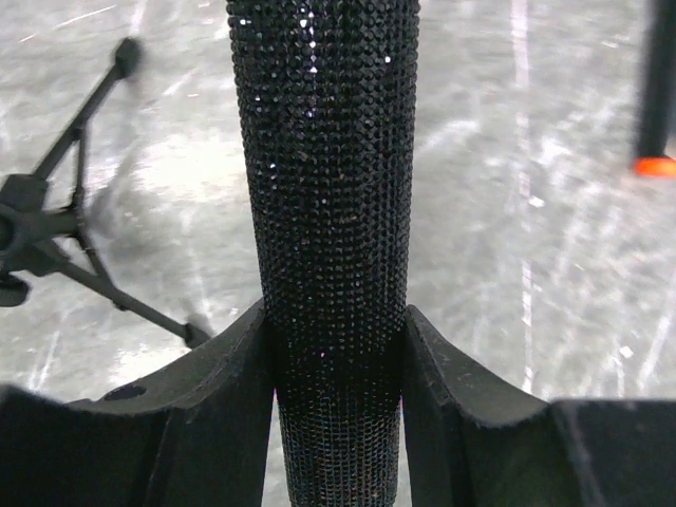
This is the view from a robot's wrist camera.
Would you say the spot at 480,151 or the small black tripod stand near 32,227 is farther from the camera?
The farther one is the spot at 480,151.

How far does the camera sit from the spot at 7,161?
10 inches or so.

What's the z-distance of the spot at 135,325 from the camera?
Close to 11 inches.

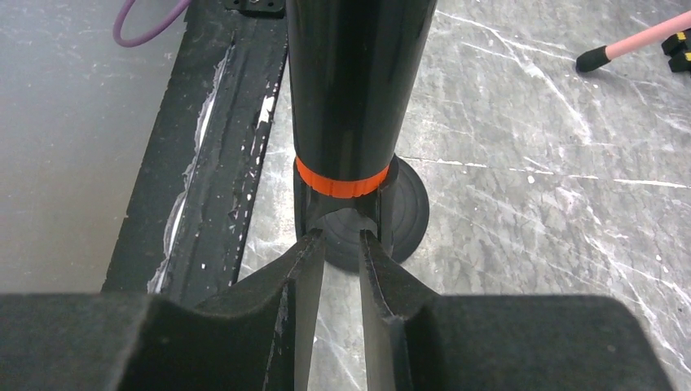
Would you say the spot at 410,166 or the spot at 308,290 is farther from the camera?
The farther one is the spot at 410,166.

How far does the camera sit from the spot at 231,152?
14 inches or so.

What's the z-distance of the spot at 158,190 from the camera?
Close to 13 inches.

